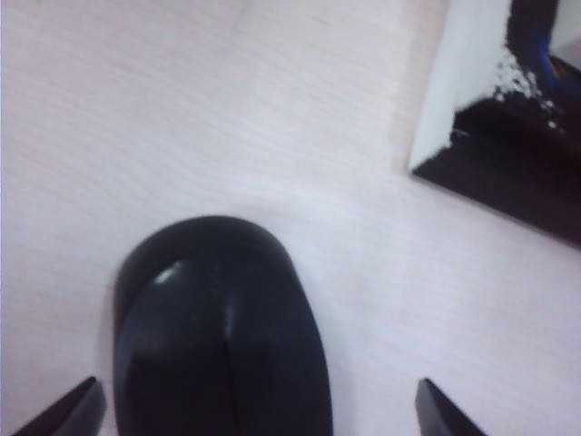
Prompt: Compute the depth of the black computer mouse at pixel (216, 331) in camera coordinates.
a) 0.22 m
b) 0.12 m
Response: b

